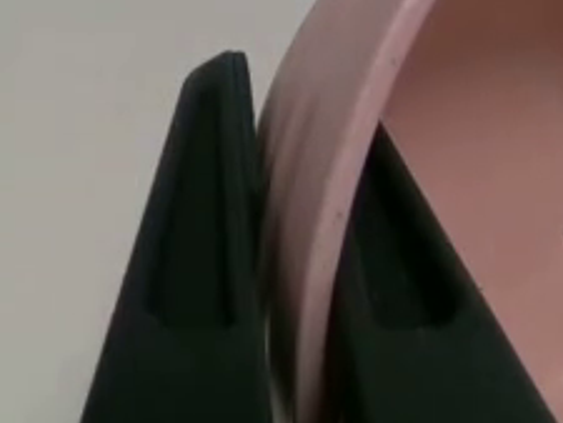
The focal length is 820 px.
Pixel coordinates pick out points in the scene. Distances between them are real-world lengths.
Work out how far the spot at pixel (391, 334) is from the spot at pixel (11, 359). Answer: Straight line: 0.272 m.
How far back from the lens is the spot at pixel (11, 359)? Answer: It's 0.319 m away.
Tell me if the spot at pixel (251, 11) is beyond 0.47 m from the camera. (yes/no) Answer: Yes.
does the spot at pixel (21, 158) exceed 0.9 m in distance from the camera
(yes/no) Answer: No.
